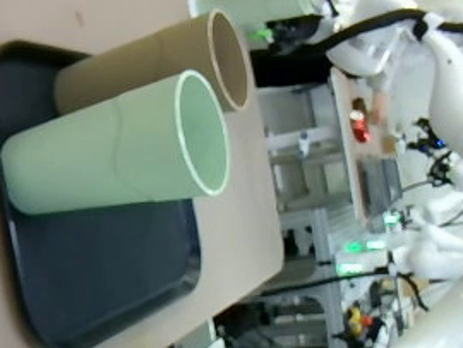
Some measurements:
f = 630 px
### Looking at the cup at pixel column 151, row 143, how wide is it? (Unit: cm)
I'd say 7.1 centimetres.

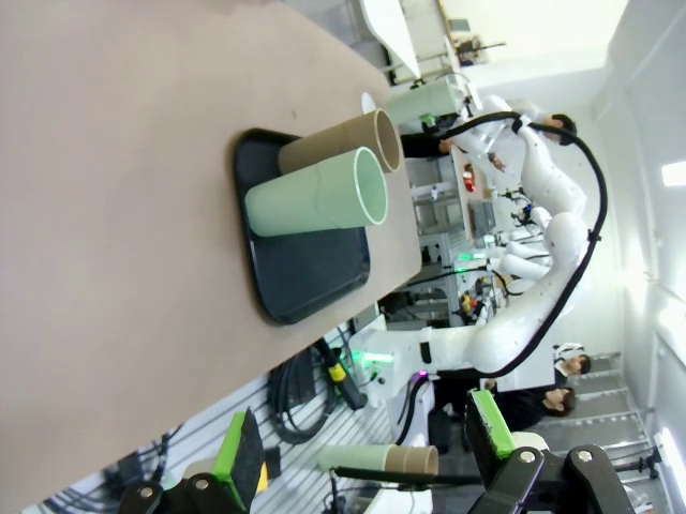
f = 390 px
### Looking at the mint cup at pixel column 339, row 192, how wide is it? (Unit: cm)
I'd say 7.3 centimetres.

